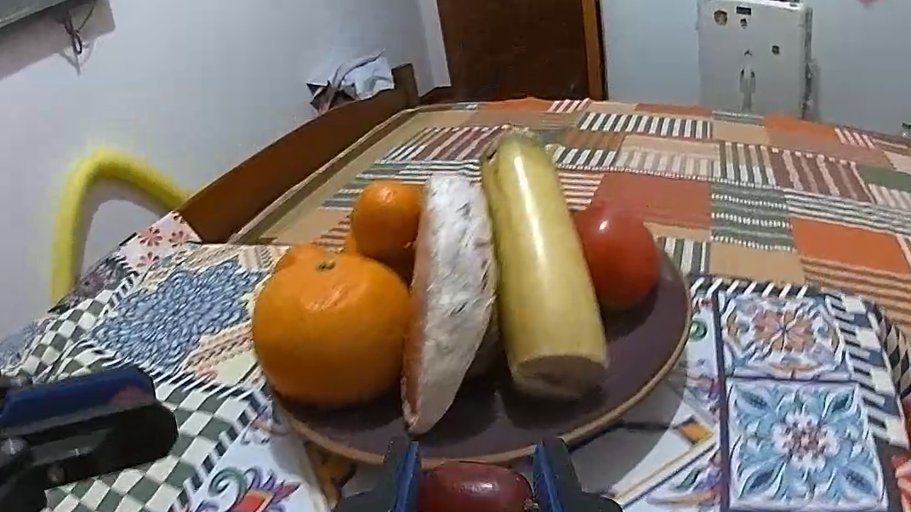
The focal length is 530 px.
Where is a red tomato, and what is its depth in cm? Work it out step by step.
Location: (617, 255)
Edges: (607, 203), (637, 306)
Apparent size = √((637 − 607)² + (306 − 203)²) = 107 px
Physical size ≈ 4.7 cm
Depth = focal length × physical size / apparent size = 530 × 4.7 / 107 = 23.3 cm
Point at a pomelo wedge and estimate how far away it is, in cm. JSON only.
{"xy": [452, 309], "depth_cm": 17.1}
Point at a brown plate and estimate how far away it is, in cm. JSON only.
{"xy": [649, 359], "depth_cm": 19.5}
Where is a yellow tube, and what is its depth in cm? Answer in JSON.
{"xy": [103, 164], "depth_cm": 107.5}
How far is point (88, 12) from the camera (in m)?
0.899
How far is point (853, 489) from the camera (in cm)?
15.0
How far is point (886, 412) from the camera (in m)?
0.170
